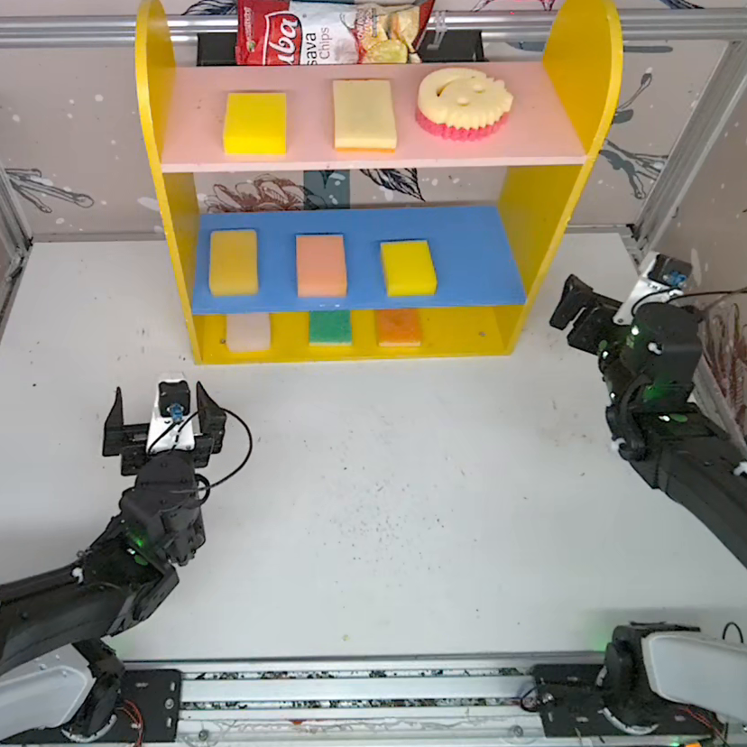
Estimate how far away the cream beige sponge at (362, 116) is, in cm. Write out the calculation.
Endpoints: (329, 116), (396, 116)
Physical span ≈ 7.8 cm
Span in the image = 396 − 329 = 67 px
Focal length ≈ 660 px
Distance from the camera = focal length × physical span / span in the image = 660 × 7.8 / 67 = 76.8 cm
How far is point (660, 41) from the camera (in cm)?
99.5
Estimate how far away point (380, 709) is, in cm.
75.6
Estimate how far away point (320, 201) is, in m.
1.228
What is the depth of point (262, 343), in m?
1.044
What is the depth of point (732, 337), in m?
1.033
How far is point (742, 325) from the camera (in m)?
1.007
